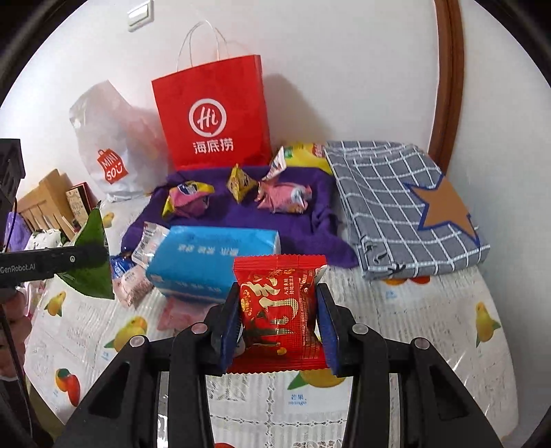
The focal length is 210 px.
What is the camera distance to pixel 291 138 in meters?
0.50

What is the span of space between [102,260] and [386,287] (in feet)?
1.04

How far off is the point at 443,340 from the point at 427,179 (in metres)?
0.32

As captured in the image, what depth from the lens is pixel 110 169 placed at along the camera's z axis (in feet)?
1.27

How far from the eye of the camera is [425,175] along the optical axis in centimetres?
35.7

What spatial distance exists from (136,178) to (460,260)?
0.67m

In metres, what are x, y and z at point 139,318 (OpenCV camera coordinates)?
(-0.191, 0.114, 0.226)

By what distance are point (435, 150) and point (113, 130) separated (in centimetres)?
81.3

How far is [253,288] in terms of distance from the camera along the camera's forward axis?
0.334ft

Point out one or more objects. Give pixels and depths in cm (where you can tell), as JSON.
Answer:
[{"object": "folded grey checked cloth", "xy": [406, 203], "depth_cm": 33.4}, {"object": "green bag", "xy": [97, 280]}, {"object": "red snack packet", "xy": [279, 307], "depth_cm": 9.7}, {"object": "blue tissue pack", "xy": [214, 262], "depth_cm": 22.0}]

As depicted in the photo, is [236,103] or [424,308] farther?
[236,103]

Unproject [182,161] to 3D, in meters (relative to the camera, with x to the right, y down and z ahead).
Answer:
(-0.228, -0.170, 0.438)

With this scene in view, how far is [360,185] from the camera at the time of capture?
1.128ft

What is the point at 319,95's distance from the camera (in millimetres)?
423

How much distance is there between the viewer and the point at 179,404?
1.56 inches

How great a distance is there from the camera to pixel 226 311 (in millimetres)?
89

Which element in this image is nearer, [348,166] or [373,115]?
[348,166]

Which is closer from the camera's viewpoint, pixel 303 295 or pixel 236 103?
pixel 303 295
